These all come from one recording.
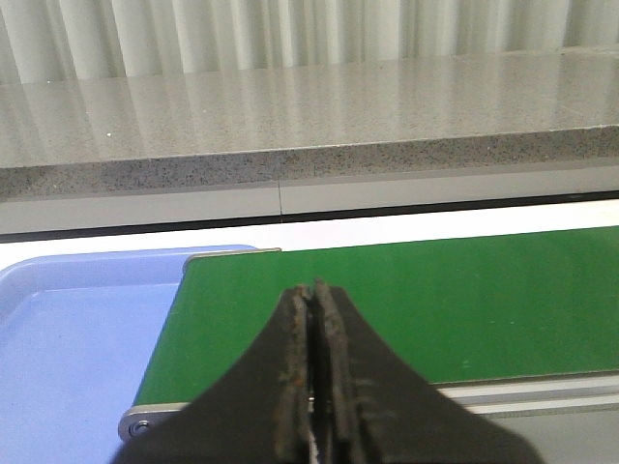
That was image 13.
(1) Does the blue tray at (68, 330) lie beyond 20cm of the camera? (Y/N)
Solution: Y
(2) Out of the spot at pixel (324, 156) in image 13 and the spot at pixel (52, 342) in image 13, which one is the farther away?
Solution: spot at pixel (324, 156) in image 13
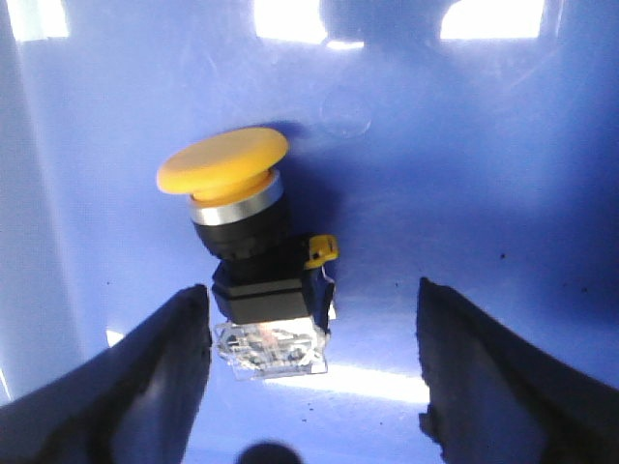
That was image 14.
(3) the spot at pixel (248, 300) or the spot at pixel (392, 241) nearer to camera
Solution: spot at pixel (248, 300)
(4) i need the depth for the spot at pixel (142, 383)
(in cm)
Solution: 7.5
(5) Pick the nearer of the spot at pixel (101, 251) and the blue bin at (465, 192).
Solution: blue bin at (465, 192)
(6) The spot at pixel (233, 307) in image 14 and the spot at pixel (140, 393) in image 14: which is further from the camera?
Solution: spot at pixel (233, 307) in image 14
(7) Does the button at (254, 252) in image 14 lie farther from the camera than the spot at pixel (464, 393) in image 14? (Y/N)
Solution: Y
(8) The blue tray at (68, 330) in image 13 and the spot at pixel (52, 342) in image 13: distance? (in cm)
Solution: 1.6
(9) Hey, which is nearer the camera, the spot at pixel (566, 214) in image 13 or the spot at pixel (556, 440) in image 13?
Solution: spot at pixel (556, 440) in image 13
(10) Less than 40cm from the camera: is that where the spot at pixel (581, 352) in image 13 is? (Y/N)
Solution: Y
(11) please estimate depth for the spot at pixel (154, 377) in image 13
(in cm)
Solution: 26.4
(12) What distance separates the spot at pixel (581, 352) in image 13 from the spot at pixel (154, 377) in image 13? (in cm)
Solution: 23.2
